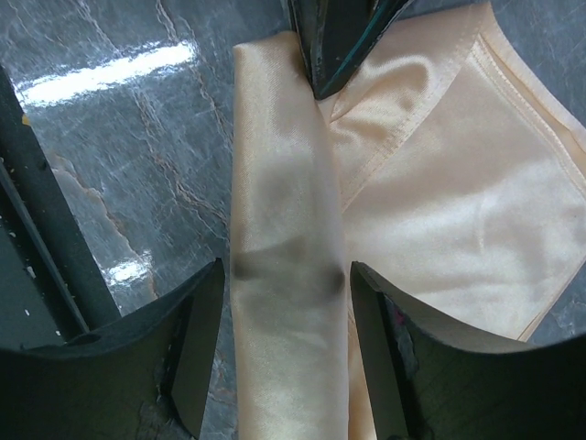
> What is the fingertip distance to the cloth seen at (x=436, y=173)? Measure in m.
~0.099 meters.
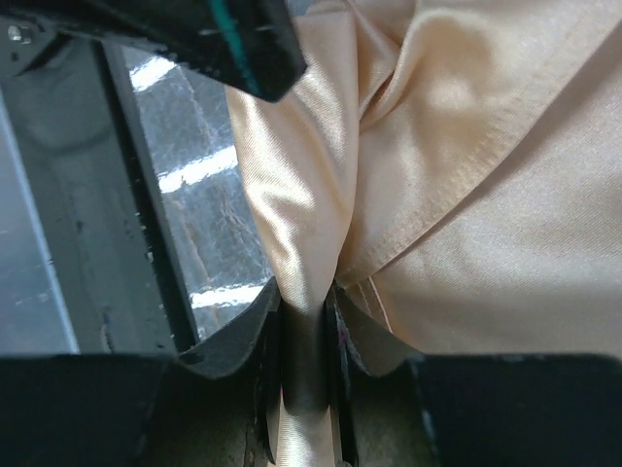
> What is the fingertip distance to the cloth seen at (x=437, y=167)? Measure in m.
~0.066 meters.
